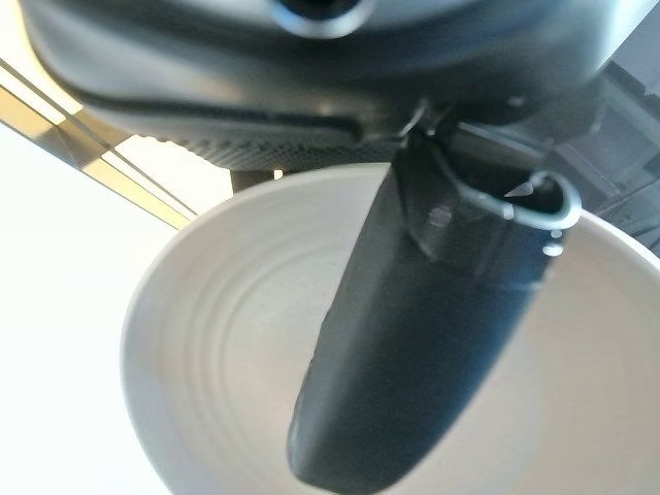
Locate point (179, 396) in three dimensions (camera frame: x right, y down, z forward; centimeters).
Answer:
(-7.6, 6.3, 14.9)

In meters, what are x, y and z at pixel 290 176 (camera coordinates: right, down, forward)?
(-0.016, -0.026, 0.097)

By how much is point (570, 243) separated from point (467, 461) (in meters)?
0.107

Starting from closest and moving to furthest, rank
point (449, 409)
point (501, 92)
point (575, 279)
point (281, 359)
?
point (501, 92), point (449, 409), point (575, 279), point (281, 359)

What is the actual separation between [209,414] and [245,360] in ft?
0.110

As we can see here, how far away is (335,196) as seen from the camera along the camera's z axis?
4.03 inches

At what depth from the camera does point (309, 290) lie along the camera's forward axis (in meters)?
0.139

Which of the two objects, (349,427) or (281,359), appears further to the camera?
(281,359)

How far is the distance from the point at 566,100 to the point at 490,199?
2.1 cm

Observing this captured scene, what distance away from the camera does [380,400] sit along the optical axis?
71 millimetres

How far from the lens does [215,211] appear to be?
0.105 meters

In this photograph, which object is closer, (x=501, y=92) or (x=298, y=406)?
(x=501, y=92)

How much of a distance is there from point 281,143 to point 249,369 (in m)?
0.121

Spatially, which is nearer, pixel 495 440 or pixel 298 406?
pixel 298 406

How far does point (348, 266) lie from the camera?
7.8cm

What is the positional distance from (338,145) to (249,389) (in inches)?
5.25

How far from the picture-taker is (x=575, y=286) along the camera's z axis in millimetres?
111

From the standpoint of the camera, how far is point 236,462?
6.26 inches

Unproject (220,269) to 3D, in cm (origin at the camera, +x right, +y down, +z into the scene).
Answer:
(-4.9, 0.3, 12.6)

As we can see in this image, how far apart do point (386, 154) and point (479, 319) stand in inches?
1.63

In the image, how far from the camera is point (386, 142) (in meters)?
0.064

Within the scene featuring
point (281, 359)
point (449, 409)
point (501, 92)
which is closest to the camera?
point (501, 92)

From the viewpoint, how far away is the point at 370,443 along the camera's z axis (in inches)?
3.03
